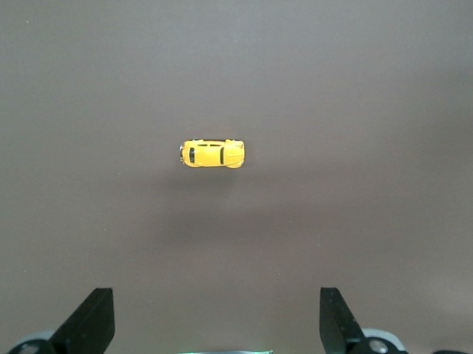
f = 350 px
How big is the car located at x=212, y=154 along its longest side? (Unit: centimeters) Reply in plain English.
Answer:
I'd guess 11.0 cm.
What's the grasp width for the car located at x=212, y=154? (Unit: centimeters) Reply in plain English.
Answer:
4.6 cm or so.
